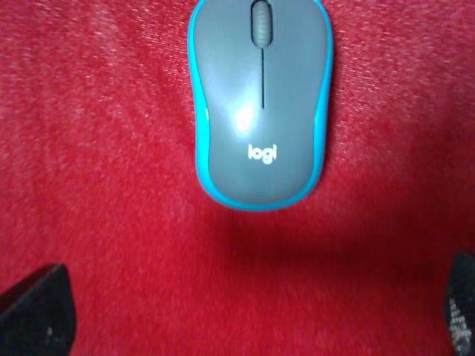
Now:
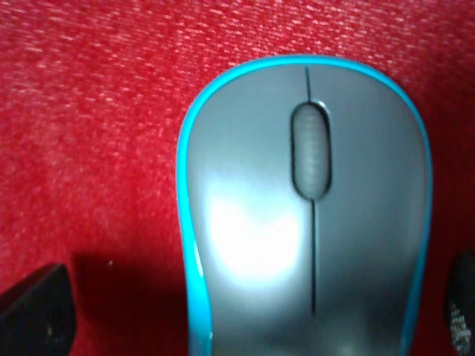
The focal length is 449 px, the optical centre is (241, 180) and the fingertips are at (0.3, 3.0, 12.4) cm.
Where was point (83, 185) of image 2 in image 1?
[130, 64]
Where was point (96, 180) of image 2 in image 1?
[137, 61]
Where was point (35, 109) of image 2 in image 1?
[103, 15]
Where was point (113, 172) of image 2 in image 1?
[148, 56]
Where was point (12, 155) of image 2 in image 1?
[87, 45]
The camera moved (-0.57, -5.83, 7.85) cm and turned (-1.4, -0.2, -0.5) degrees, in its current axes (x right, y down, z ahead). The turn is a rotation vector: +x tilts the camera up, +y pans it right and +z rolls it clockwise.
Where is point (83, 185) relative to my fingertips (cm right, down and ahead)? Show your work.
In image 1: (130, 64)
Lens distortion: small
Corrected for the turn = (130, 64) rotated by (1.4, 0.2, 0.5) degrees = (132, 51)
Parallax in y = 51 − 185 = -134 px
Pixels from centre = 51 − 180 = -129 px
Depth = (focal length × move down − pixels from centre × move ahead) / parallax = (449 × (-5.83) − (-129) × 7.85) / (-134) = (-2617.67 − (-1012.65)) / (-134) = -1605.02 / (-134) = 12.0 cm
Right of the camera = (x − centre x) × depth / focal length = (83 − 241) × 12.0 / 449 = -4.2 cm
Down from the camera = (y − centre y) × depth / focal length = (185 − 180) × 12.0 / 449 = 0.1 cm
Offset = (right, down, depth) − fingertips = (-4.2, 0.1, 12.0) − (0.3, 3.0, 12.4) = (-4.5, -2.9, -0.4) cm
If I closed now, would that point be between the fingertips? no
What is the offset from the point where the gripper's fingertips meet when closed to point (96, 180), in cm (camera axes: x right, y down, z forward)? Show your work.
In image 1: (137, 61)
Lens distortion: small
Corrected for the turn = (137, 61) rotated by (1.4, 0.2, 0.5) degrees = (139, 48)
Parallax in y = 48 − 180 = -132 px
Pixels from centre = 48 − 180 = -132 px
Depth = (focal length × move down − pixels from centre × move ahead) / parallax = (449 × (-5.83) − (-132) × 7.85) / (-132) = (-2617.67 − (-1036.2)) / (-132) = -1581.47 / (-132) = 12.0 cm
Right of the camera = (x − centre x) × depth / focal length = (96 − 241) × 12.0 / 449 = -3.9 cm
Down from the camera = (y − centre y) × depth / focal length = (180 − 180) × 12.0 / 449 = 0.0 cm
Offset = (right, down, depth) − fingertips = (-3.9, 0.0, 12.0) − (0.3, 3.0, 12.4) = (-4.2, -3.0, -0.4) cm
If I closed now, would that point be between the fingertips? no
